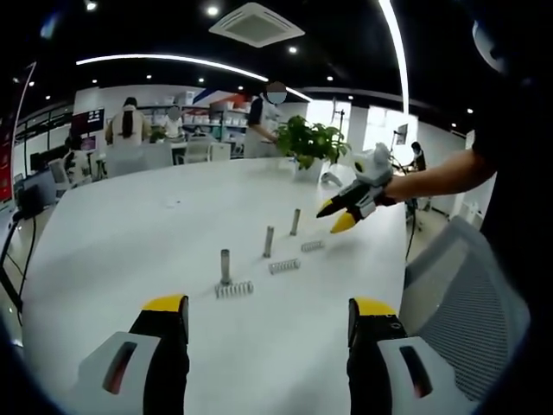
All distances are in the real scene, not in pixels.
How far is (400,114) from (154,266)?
19.013 ft

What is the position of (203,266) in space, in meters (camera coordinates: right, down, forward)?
(-0.114, 0.085, 0.273)

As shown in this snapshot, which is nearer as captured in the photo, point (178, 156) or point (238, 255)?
point (238, 255)

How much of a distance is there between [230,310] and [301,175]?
796 millimetres

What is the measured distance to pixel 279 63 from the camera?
3.443 metres

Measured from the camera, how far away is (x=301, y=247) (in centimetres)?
35.7

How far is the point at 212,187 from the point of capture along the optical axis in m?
0.655

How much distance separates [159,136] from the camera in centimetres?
263.3

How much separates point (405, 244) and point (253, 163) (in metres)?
1.074

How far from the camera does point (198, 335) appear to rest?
0.163 metres

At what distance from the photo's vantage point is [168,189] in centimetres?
59.1

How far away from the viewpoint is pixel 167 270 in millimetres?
248

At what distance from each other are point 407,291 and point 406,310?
0.211ft

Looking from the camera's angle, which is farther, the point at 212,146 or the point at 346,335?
the point at 212,146

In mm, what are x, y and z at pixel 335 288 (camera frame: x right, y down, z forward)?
(98, 116, 260)

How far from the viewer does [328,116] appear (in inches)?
190.32

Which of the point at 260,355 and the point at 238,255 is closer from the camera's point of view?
the point at 260,355

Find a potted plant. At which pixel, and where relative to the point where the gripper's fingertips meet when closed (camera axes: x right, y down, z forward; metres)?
[311, 143], offset (0.183, -0.411, 0.725)
